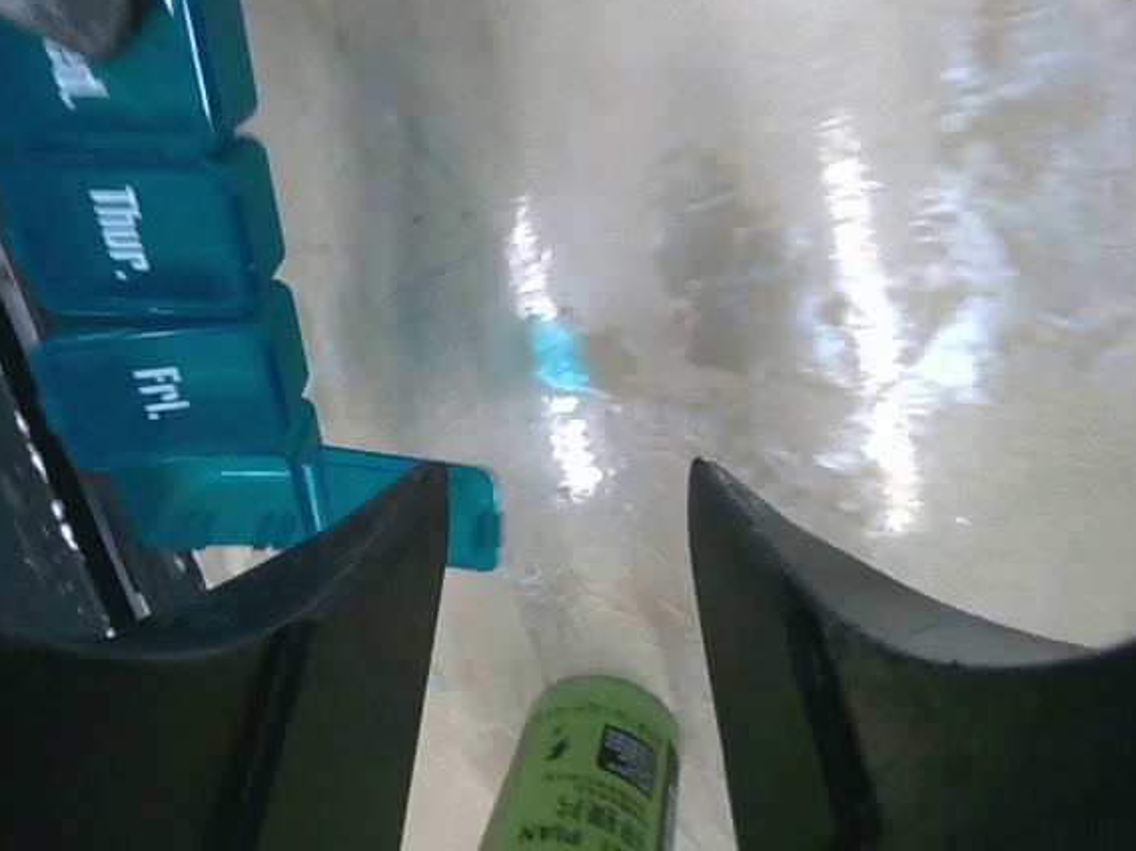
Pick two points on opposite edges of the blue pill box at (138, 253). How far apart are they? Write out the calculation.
Real span ~ 2.8 cm
Edges: (132, 156), (142, 317)
Apparent span = sqrt((142 - 132)**2 + (317 - 156)**2) = 161 px
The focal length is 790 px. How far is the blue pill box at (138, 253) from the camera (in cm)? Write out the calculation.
Distance = focal length * real span / apparent span = 790 * 2.8 / 161 = 13.7 cm
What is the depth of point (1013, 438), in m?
0.199
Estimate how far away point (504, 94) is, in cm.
20.2
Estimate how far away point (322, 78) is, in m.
0.210
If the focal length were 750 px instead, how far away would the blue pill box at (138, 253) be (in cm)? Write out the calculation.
Distance = focal length * real span / apparent span = 750 * 2.8 / 161 = 13.0 cm
